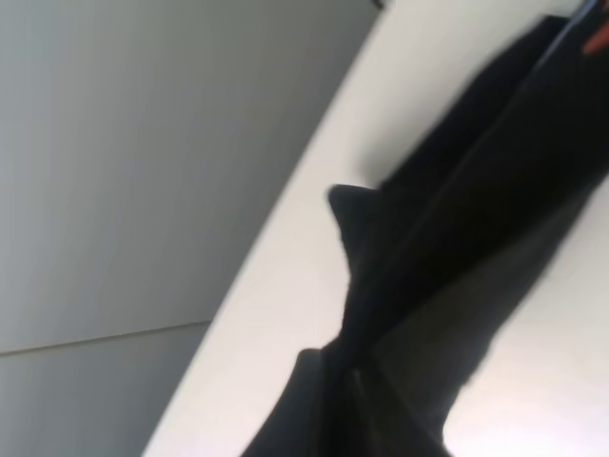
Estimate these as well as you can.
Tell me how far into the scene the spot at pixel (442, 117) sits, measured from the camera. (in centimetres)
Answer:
35.8 centimetres
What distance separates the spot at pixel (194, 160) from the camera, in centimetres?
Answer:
50.3 centimetres
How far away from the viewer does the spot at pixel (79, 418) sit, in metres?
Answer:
0.561 metres
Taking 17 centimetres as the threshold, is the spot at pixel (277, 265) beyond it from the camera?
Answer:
yep
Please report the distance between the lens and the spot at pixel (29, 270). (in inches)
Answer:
18.0 inches
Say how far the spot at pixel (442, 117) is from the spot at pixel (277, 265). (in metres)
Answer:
0.156 metres
